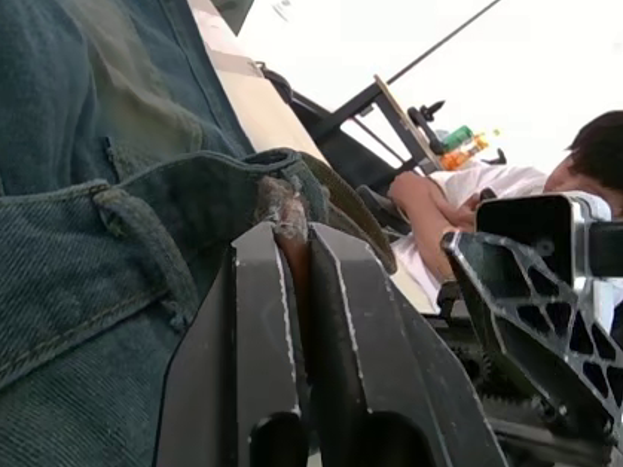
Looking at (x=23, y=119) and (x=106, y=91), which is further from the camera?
(x=106, y=91)

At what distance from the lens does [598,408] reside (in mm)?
161

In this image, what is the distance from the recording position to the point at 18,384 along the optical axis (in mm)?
127

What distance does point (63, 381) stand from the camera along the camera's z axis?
0.136 meters

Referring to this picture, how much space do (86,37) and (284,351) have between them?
0.254m

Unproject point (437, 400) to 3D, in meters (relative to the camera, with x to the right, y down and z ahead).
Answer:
(0.013, 0.018, 0.065)

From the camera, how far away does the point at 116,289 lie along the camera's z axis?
0.163m

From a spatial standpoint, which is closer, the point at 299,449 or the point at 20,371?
the point at 299,449

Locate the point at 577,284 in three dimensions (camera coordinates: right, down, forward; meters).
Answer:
(0.094, 0.018, 0.222)

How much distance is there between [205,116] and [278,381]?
380 millimetres

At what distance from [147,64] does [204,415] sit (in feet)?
1.145

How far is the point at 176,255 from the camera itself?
0.181m

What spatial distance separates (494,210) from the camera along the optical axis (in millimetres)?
256

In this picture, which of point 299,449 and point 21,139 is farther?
point 21,139

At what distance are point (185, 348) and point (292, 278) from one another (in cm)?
2.4

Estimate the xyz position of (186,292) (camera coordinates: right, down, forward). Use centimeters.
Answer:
(-3.9, 1.8, 18.0)

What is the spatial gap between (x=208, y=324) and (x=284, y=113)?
587mm

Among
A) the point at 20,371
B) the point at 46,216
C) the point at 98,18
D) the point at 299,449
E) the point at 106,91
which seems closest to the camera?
the point at 299,449

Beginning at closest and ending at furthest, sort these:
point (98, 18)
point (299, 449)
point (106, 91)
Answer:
1. point (299, 449)
2. point (106, 91)
3. point (98, 18)

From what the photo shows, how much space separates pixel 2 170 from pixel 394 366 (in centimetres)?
16.5

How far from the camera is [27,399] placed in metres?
0.127

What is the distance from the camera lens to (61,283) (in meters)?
0.150

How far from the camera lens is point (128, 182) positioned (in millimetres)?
192
